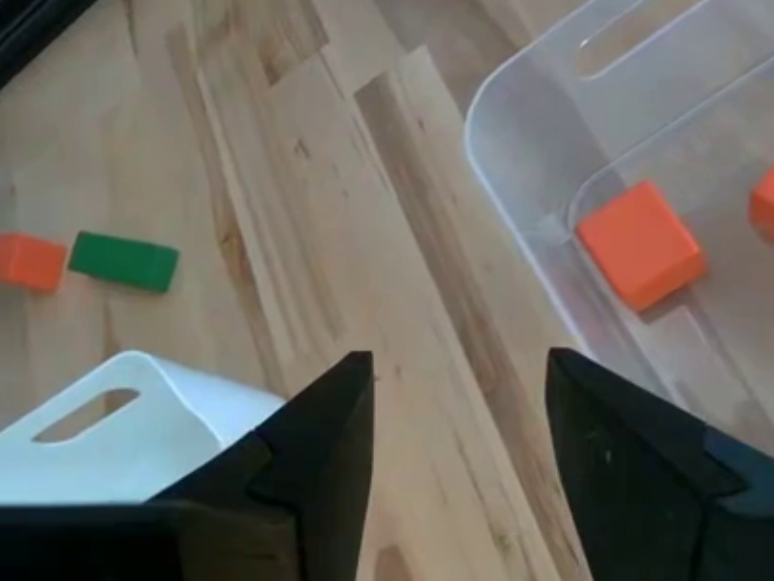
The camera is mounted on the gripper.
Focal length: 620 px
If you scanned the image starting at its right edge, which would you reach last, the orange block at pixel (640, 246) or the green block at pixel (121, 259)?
the green block
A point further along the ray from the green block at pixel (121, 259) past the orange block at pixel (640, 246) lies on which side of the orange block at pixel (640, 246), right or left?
right
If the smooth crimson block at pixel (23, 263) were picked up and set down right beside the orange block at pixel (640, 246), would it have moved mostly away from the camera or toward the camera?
toward the camera
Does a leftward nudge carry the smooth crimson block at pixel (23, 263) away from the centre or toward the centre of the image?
away from the centre
